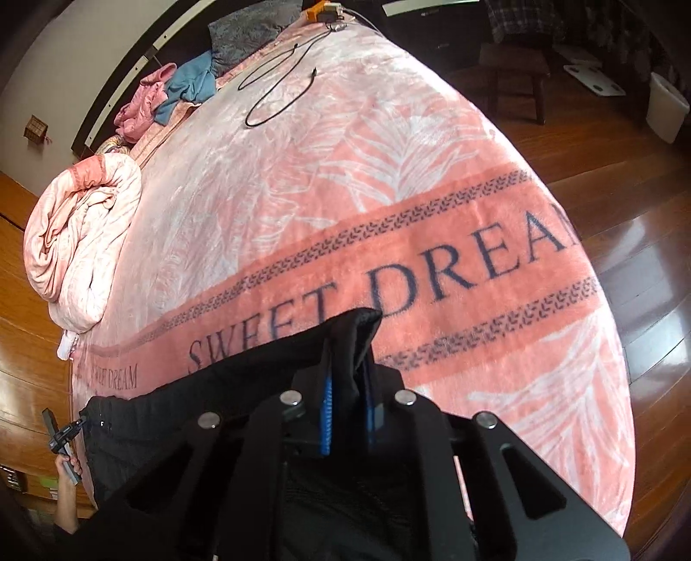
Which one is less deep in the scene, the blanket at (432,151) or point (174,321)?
The blanket at (432,151) is nearer.
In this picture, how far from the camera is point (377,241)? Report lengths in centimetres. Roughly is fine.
That's 21 centimetres.
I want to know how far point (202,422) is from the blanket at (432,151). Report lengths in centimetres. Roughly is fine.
My estimate is 27 centimetres.
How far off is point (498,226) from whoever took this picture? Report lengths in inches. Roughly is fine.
It's about 7 inches away.
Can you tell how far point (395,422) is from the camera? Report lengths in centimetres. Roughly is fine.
It's about 7 centimetres away.
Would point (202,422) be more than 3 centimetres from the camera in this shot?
Yes.
